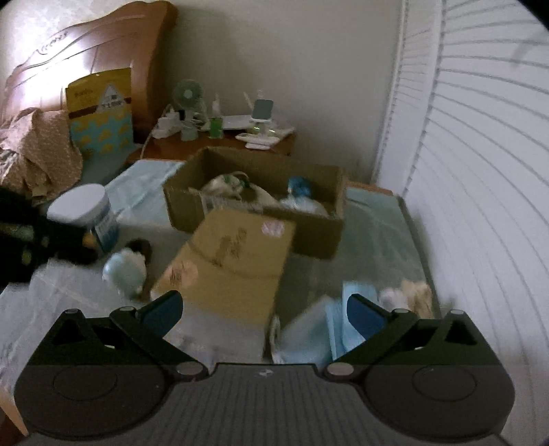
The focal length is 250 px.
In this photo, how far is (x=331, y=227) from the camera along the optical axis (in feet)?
0.89

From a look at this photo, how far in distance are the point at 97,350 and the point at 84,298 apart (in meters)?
0.25

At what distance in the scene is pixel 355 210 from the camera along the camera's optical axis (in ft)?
1.28

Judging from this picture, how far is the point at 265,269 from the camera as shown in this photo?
0.21m

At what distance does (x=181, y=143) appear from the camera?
0.78 m

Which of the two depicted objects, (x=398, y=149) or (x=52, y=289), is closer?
(x=52, y=289)

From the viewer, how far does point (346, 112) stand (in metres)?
0.84

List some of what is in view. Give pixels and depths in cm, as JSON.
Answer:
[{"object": "white-lidded cylindrical tub", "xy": [91, 216], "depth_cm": 25.8}]

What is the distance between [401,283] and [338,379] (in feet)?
0.83

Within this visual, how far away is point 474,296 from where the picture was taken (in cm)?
19.0

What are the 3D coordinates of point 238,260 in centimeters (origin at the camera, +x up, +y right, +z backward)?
(-2.1, -2.3, -21.5)

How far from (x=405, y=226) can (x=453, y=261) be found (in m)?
0.13

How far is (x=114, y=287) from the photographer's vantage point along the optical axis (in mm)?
225

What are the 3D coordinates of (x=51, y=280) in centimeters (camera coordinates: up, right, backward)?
(-6.0, -28.5, -24.9)

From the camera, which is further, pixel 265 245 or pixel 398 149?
pixel 398 149

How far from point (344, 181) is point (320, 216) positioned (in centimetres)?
9.1

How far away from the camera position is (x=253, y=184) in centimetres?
40.5

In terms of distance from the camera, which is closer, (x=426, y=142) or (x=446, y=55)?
(x=446, y=55)
